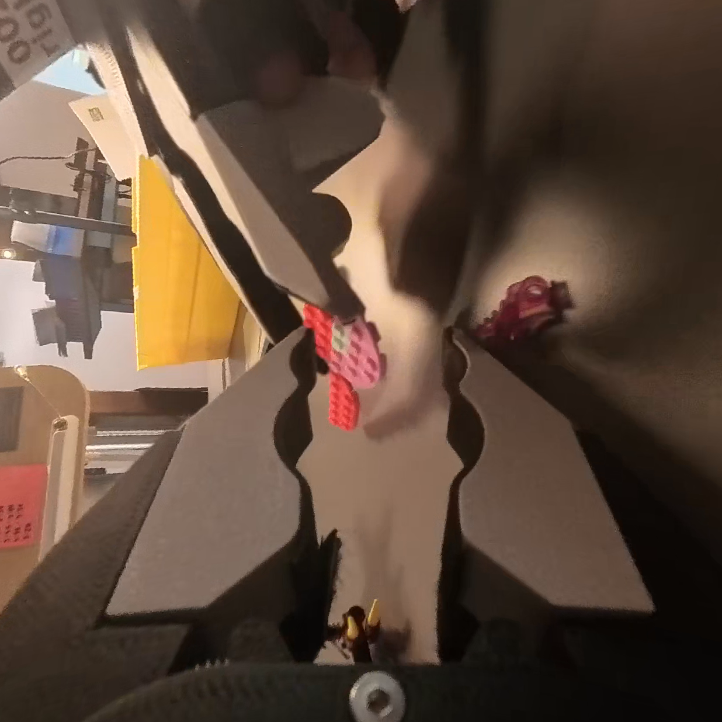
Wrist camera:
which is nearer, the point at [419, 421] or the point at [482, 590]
The point at [482, 590]
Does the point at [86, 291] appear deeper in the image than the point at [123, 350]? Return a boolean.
False
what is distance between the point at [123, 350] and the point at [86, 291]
Roughly 2.843 meters
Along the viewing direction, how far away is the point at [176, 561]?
Roughly 0.069 meters
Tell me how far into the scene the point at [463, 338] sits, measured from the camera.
Roughly 0.125 meters
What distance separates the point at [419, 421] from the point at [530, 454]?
Roughly 0.085 meters
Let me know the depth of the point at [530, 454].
Roughly 0.086 meters
